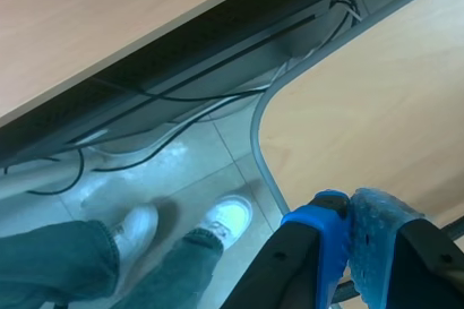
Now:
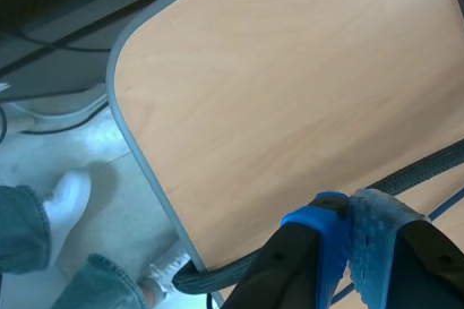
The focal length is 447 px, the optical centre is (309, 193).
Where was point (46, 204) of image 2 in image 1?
[117, 237]
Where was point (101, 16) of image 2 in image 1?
[200, 71]
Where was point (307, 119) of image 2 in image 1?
[414, 158]
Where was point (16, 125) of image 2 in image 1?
[90, 164]
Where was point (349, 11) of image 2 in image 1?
[449, 71]
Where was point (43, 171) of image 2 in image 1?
[110, 206]
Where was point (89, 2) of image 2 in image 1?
[198, 61]
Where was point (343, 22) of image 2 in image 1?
[444, 79]
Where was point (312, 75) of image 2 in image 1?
[419, 122]
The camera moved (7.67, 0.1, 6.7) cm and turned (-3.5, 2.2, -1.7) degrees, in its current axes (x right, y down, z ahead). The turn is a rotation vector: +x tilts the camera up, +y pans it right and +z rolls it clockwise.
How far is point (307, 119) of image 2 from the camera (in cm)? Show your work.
Match in image 1: (414, 158)
Lens distortion: small
Corrected for the turn = (414, 158) rotated by (3.5, -2.2, 1.7) degrees = (398, 134)
Shift in x = 398 - 307 = 91 px
Pixels from centre = 398 - 309 = 89 px
Depth = (focal length * move right - pixels from centre * move ahead) / shift = (447 * 7.67 - 89 * 6.7) / 91 = (3428.49 - 596.3) / 91 = 2832.19 / 91 = 31.1 cm
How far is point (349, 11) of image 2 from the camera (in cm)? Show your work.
Match in image 1: (449, 71)
Lens distortion: small
Corrected for the turn = (449, 71) rotated by (3.5, -2.2, 1.7) degrees = (437, 47)
Shift in x = 437 - 349 = 88 px
Pixels from centre = 437 - 309 = 128 px
Depth = (focal length * move right - pixels from centre * move ahead) / shift = (447 * 7.67 - 128 * 6.7) / 88 = (3428.49 - 857.6) / 88 = 2570.89 / 88 = 29.2 cm
